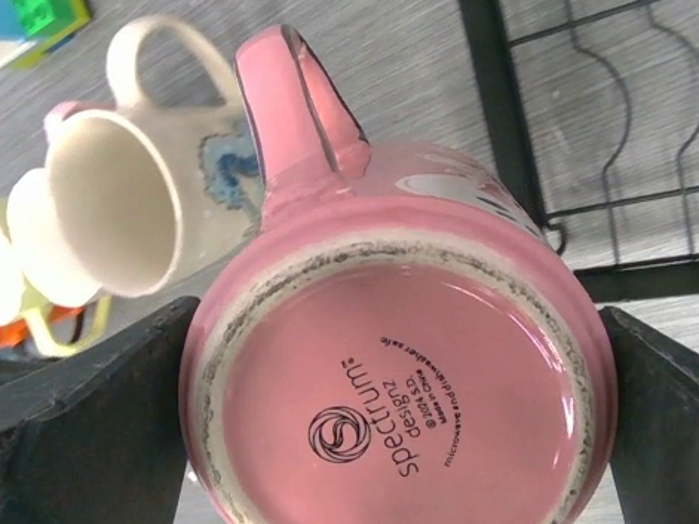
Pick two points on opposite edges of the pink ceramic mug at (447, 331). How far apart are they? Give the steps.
True size ≈ 7.1 cm
Opposite edges: (209, 289), (611, 361)
Apparent size = √((611 − 209)² + (361 − 289)²) = 408 px
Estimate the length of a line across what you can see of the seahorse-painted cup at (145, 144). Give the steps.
True size ≈ 11.9 cm
Opposite edges: (117, 35), (180, 278)
Apparent size = √((180 − 117)² + (278 − 35)²) = 251 px
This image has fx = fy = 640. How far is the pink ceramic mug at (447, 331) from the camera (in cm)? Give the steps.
Distance = focal length × true size / apparent size = 640 × 7.1 / 408 = 11.1 cm
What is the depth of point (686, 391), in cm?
9.2
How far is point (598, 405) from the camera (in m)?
0.11
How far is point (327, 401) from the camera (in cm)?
10.9
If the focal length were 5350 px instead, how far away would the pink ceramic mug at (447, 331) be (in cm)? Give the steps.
Distance = focal length × true size / apparent size = 5350 × 7.1 / 408 = 93.1 cm
